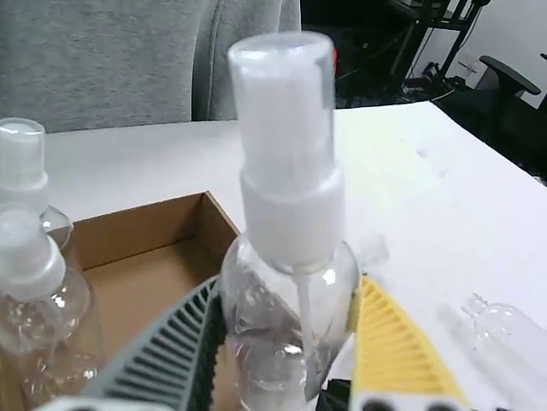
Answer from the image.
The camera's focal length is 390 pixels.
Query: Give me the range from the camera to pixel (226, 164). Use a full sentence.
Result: The range from the camera to pixel (226, 164) is 45.5 cm.
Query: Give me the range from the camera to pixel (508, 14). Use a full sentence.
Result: The range from the camera to pixel (508, 14) is 197.2 cm.
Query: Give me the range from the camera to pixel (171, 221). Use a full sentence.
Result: The range from the camera to pixel (171, 221) is 33.6 cm.
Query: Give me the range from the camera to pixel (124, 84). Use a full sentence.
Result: The range from the camera to pixel (124, 84) is 46.0 cm.
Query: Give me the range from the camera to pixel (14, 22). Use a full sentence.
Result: The range from the camera to pixel (14, 22) is 36.8 cm.
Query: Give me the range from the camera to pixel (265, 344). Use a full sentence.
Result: The range from the camera to pixel (265, 344) is 10.8 cm.
